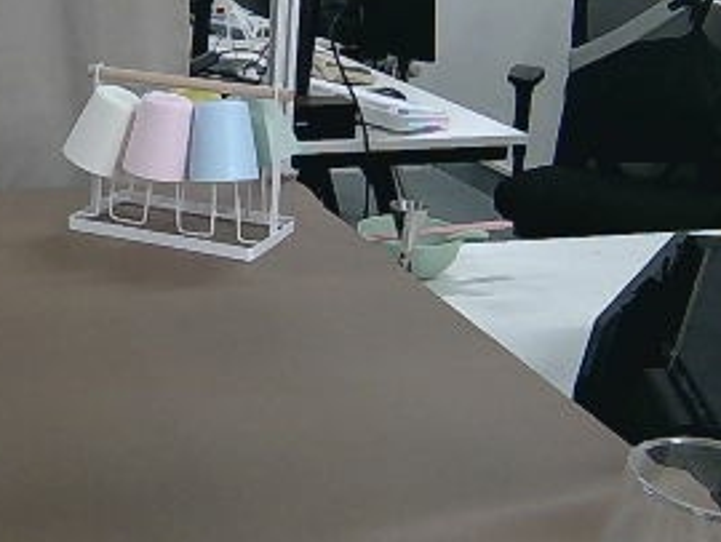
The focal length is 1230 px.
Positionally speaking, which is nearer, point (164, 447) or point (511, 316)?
point (164, 447)

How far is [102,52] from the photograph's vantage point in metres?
2.075

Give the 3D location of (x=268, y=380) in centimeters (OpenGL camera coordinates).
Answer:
(-7.6, -8.9, -101.8)

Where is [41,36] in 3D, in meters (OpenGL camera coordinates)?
(-0.539, 0.399, -2.030)

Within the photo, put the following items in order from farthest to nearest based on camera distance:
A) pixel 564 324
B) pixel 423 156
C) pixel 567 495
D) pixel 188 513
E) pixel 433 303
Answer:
pixel 423 156
pixel 564 324
pixel 433 303
pixel 567 495
pixel 188 513

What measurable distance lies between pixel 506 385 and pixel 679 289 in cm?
21.3

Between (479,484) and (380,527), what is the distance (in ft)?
0.319

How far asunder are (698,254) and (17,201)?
776mm

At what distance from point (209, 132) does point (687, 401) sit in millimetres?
546

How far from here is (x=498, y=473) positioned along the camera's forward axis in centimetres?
90.4

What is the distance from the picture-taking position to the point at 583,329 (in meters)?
1.480

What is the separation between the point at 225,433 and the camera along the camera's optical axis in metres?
0.923

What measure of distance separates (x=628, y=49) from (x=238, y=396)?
2.673 meters

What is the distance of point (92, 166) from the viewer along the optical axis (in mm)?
1309

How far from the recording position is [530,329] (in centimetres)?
146.7

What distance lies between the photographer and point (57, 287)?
3.899ft

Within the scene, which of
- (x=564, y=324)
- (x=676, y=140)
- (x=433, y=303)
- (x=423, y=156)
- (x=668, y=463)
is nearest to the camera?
(x=668, y=463)

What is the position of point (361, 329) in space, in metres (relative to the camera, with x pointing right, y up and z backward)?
(0.000, -0.053, -1.144)

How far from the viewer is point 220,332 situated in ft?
3.640

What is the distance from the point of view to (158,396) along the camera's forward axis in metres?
0.973

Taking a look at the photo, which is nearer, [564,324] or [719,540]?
[719,540]

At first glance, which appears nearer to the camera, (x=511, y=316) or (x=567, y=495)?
(x=567, y=495)

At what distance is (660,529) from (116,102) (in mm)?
941
